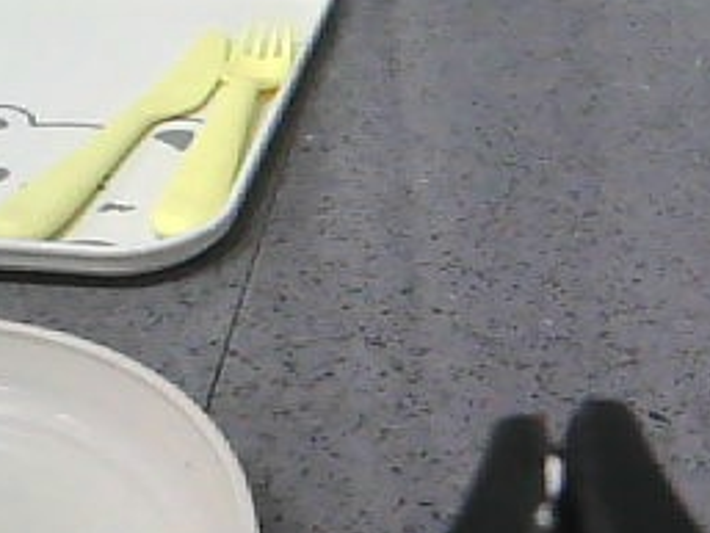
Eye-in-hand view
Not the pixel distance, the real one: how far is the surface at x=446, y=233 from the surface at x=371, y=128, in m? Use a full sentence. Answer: The actual distance between the surface at x=446, y=233 and the surface at x=371, y=128 is close to 0.081 metres.
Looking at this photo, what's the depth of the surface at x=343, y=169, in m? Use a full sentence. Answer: From the viewpoint of this photo, the surface at x=343, y=169 is 0.497 metres away.
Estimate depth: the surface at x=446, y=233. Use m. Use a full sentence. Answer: From the viewpoint of this photo, the surface at x=446, y=233 is 0.459 metres away.
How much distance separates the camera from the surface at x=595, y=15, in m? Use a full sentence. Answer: Seen from the camera, the surface at x=595, y=15 lies at a depth of 0.621 metres.
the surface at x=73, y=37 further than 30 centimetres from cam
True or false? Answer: True
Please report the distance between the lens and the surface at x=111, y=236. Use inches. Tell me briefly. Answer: The depth of the surface at x=111, y=236 is 17.8 inches.
